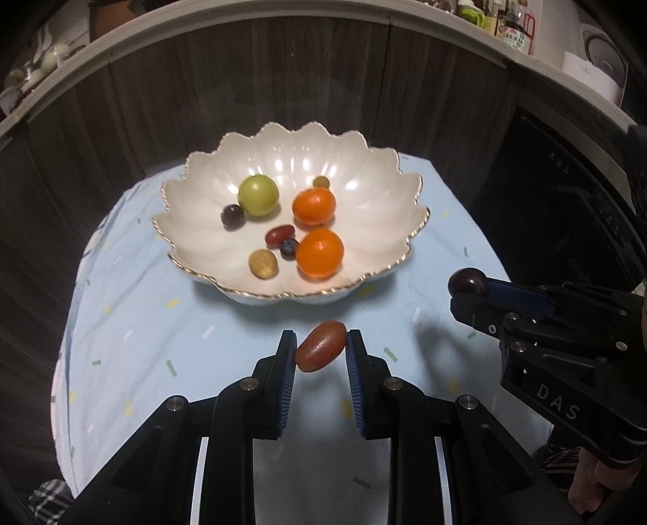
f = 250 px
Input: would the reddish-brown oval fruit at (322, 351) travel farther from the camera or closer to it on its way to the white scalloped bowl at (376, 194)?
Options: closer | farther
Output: farther
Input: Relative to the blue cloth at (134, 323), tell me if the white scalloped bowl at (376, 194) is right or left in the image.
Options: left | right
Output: right
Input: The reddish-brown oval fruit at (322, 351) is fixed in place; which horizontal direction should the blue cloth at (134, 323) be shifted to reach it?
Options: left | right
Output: right
